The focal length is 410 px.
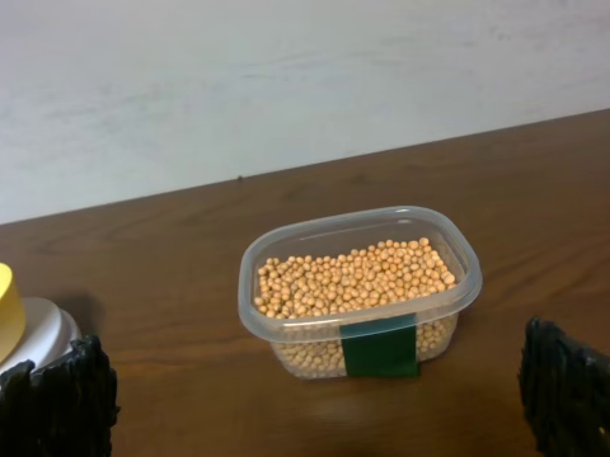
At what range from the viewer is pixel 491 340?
0.30 m

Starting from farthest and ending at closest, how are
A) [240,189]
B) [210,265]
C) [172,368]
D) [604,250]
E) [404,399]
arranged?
[240,189]
[210,265]
[604,250]
[172,368]
[404,399]

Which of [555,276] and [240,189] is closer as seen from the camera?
[555,276]

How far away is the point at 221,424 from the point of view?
0.908 ft

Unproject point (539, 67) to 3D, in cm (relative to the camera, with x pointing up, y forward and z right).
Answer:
(22.5, 57.1, 32.9)

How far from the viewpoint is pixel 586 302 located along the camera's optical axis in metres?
0.31

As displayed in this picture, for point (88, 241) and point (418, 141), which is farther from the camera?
point (418, 141)

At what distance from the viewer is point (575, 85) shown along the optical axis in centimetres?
58.9

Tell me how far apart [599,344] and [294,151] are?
43.3cm

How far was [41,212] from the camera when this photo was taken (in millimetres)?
616

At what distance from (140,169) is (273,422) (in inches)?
17.52

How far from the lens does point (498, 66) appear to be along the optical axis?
565mm

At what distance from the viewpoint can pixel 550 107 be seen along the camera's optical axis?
60.2cm

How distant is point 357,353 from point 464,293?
7.6 cm

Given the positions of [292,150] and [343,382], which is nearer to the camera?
[343,382]

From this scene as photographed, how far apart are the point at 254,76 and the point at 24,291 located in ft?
1.24

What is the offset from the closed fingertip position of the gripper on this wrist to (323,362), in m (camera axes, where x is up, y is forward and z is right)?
(-0.054, 0.177, 0.012)

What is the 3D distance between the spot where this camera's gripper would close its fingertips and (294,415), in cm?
20.0

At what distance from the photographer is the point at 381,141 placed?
0.61 metres

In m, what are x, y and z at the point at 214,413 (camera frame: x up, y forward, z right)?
(-0.128, 0.284, -0.063)

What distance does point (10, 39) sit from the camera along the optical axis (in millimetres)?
499

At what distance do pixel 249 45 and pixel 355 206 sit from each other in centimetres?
24.8

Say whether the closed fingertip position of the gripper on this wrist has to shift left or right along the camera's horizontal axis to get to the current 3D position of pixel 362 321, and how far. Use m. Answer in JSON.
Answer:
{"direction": "right", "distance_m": 0.034}

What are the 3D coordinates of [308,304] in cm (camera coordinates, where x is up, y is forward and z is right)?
(-5.2, 28.6, 0.2)

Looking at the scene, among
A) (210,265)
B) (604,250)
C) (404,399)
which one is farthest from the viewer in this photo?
(210,265)

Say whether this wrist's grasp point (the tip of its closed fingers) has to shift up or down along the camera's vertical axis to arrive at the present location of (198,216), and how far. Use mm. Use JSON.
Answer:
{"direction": "up", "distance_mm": 50}

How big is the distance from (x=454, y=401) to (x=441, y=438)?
0.03m
